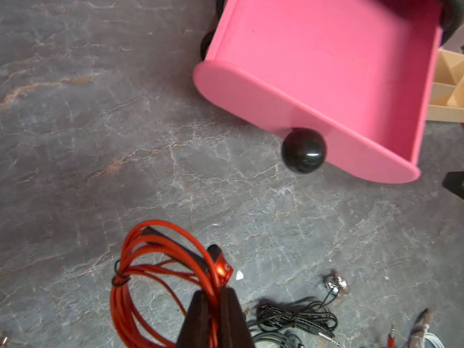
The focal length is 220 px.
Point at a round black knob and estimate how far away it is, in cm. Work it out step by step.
Location: (303, 149)
Endpoints: (303, 128), (303, 173)
Size in pixels = 173 − 128 = 45 px
Actual size ≈ 2.9 cm
Distance from the camera = focal length × actual size ÷ size in pixels = 220 × 2.9 ÷ 45 = 14.2 cm
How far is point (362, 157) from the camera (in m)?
0.16
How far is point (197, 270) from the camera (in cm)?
8.5
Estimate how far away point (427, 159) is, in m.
0.42
